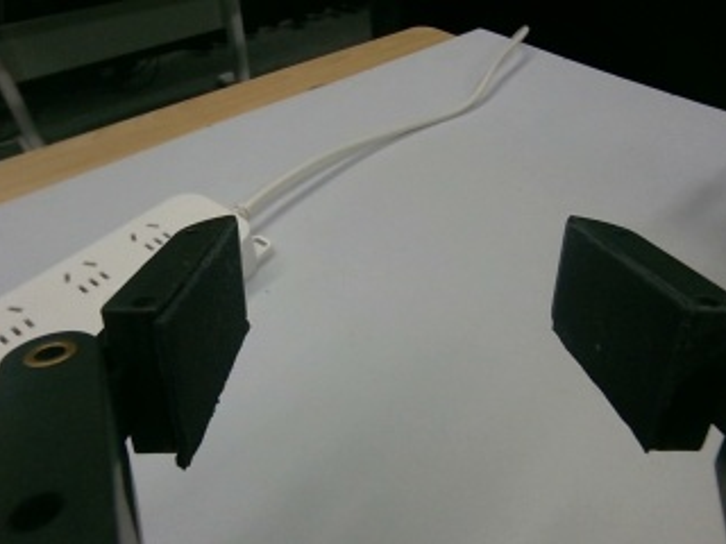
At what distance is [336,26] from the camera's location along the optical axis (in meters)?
2.43

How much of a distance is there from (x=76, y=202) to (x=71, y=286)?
13.0 centimetres

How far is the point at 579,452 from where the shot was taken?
0.773 ft

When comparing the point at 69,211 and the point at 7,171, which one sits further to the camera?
the point at 7,171

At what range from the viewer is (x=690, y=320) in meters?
0.07

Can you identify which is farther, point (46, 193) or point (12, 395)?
point (46, 193)

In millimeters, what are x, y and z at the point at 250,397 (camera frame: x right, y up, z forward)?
(-58, -65, 255)

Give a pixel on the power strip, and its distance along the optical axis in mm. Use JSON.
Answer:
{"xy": [57, 295], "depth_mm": 256}

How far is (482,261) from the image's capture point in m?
0.33

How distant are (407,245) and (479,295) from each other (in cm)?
6.3

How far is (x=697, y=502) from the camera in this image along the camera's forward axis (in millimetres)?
219

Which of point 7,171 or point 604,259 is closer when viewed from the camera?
point 604,259

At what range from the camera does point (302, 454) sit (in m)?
0.23

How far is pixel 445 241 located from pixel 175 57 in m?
2.13

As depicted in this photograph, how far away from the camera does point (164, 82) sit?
1948mm

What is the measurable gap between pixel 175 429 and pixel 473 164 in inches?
14.79

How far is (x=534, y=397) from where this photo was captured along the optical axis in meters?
0.26

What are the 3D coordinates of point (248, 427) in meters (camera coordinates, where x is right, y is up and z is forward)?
(-0.056, -0.077, 0.243)
